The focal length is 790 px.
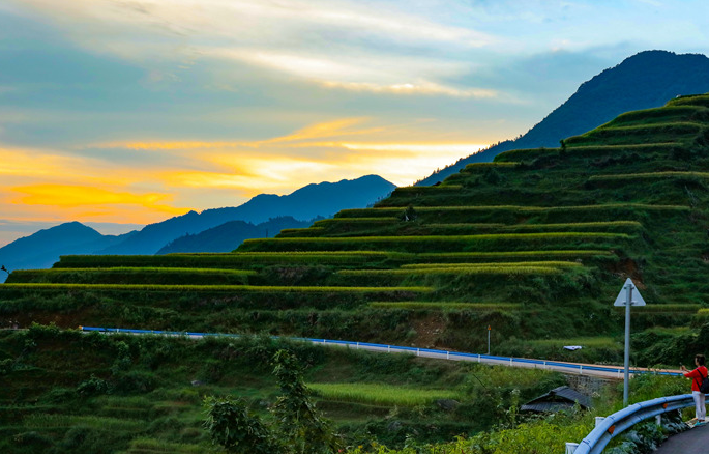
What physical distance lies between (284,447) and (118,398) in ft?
103

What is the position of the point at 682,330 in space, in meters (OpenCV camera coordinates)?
(23.71, 7.46, 56.38)

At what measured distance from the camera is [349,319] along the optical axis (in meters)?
58.7

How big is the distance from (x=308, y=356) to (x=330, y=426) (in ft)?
99.7

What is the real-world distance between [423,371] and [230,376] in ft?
41.7

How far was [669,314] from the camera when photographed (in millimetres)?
59296

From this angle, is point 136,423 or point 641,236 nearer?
point 136,423

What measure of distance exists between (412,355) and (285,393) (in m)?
28.3

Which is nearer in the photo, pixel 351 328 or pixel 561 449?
pixel 561 449

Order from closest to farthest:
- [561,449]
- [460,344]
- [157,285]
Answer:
[561,449] < [460,344] < [157,285]

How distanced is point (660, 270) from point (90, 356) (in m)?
48.7

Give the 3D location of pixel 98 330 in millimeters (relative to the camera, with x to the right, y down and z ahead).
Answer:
(-19021, 7686, 58748)

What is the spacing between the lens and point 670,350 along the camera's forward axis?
5082 centimetres

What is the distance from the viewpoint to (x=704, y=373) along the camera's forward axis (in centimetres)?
2045

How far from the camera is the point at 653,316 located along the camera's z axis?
59.4m

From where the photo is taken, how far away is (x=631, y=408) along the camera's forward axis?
47.7 ft

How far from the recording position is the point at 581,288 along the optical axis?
196ft

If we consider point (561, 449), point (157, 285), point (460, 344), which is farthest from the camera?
point (157, 285)

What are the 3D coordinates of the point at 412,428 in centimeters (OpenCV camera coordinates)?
(272, 946, 3676)

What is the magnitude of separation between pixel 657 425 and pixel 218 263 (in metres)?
61.2

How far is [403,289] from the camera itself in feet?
200

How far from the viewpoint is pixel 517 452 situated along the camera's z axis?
12044 mm
